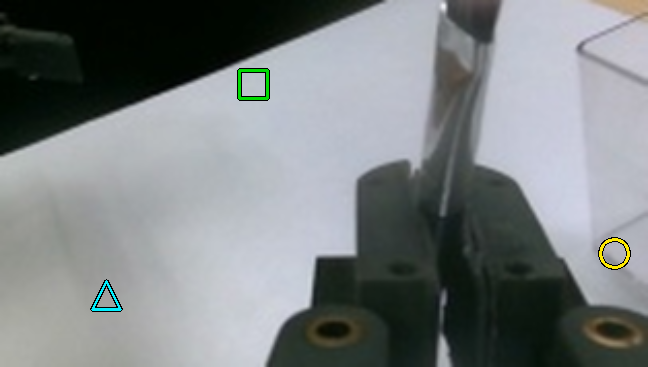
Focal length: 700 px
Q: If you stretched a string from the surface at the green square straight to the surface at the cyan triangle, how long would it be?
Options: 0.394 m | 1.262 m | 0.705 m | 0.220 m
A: 0.220 m
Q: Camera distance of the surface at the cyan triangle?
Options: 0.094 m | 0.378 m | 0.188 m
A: 0.378 m
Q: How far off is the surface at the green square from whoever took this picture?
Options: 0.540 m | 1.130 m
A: 0.540 m
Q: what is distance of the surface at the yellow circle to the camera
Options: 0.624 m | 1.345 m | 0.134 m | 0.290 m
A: 0.290 m
